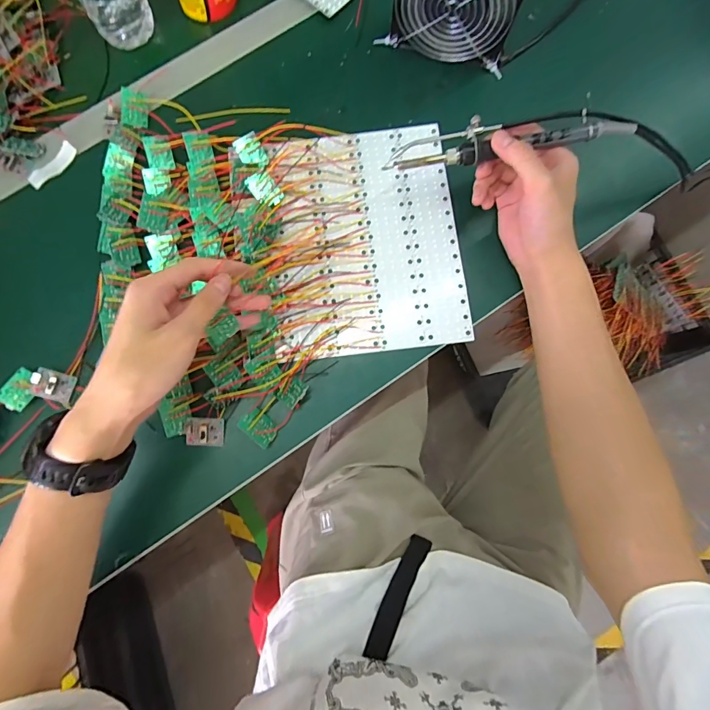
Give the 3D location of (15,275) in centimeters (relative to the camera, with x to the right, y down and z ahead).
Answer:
(-38.6, -9.1, 44.1)

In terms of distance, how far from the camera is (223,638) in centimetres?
105.8

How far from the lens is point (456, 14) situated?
0.394 metres

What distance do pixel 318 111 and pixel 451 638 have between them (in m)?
0.582

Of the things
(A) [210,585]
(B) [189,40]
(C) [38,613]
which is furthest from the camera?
(A) [210,585]

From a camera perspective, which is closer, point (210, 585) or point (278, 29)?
point (278, 29)

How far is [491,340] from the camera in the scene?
37.88 inches

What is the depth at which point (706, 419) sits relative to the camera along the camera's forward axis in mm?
1173

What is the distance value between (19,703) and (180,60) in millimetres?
591

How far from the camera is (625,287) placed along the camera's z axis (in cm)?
97.2

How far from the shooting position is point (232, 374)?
1.288 feet

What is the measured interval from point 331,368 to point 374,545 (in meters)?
0.210

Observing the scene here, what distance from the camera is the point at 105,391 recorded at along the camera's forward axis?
261 mm

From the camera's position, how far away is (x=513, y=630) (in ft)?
1.547

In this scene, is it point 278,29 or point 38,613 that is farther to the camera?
point 278,29

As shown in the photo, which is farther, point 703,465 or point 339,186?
point 703,465

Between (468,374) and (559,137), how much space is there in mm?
814

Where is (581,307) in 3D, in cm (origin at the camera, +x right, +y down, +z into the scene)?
(19.7, -4.3, 37.1)

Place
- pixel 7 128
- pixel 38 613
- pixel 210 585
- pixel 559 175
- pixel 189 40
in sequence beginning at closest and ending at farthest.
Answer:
pixel 38 613 → pixel 559 175 → pixel 7 128 → pixel 189 40 → pixel 210 585

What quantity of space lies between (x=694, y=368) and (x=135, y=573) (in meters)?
1.525

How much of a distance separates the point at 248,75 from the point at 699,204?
5.165 ft

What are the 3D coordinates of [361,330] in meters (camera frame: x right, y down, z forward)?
(0.005, -0.026, 0.411)

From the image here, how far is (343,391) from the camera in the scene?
0.413m
